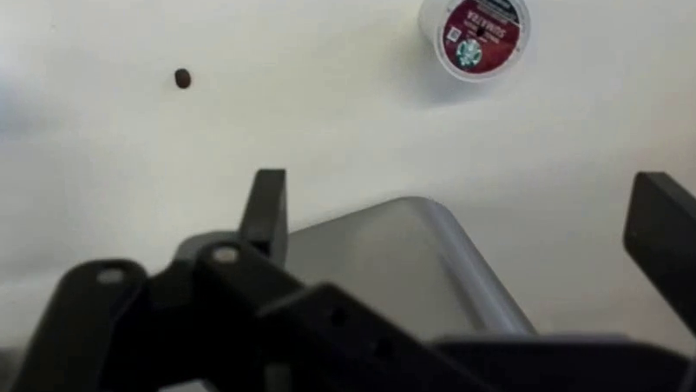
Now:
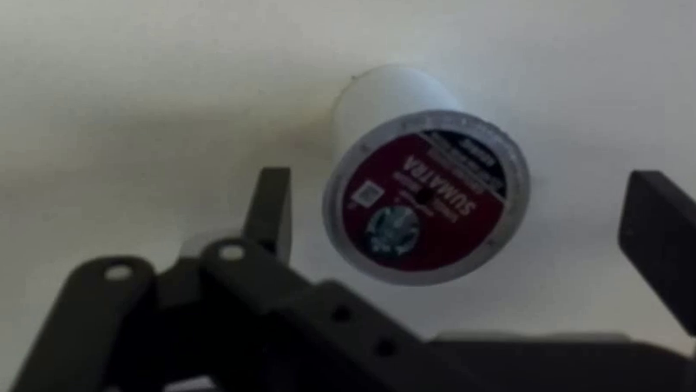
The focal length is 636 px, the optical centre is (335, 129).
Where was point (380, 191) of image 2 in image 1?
[459, 32]
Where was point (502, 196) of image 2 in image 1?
[517, 23]
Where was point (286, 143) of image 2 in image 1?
[398, 39]
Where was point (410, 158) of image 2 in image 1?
[469, 11]
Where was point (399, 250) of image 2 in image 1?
[474, 62]
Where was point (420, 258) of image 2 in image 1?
[485, 65]
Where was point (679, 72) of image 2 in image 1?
out of view
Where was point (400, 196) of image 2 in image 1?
[468, 33]
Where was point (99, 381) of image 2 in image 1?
on the gripper
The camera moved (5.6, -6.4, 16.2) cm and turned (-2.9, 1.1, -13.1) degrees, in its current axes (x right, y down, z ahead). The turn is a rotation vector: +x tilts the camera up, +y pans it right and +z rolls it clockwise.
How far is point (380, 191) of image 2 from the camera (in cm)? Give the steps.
In image 1: (459, 32)
Lens distortion: small
With the camera's turn undone = (459, 32) rotated by (2.9, -1.1, 13.1) degrees = (470, 29)
Disparity in y = 29 - 191 = -162 px
Pixels from centre = 29 - 129 = -100 px
Depth = (focal length * move down - pixels from centre * move ahead) / disparity = (636 * (-6.4) - (-100) * 16.2) / (-162) = (-4070.4 - (-1620)) / (-162) = -2450.4 / (-162) = 15.1 cm
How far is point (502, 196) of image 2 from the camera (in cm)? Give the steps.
In image 1: (517, 23)
Lens distortion: small
With the camera's turn undone = (517, 23) rotated by (2.9, -1.1, 13.1) degrees = (528, 34)
Disparity in y = 34 - 196 = -162 px
Pixels from centre = 34 - 129 = -95 px
Depth = (focal length * move down - pixels from centre * move ahead) / disparity = (636 * (-6.4) - (-95) * 16.2) / (-162) = (-4070.4 - (-1539)) / (-162) = -2531.4 / (-162) = 15.6 cm
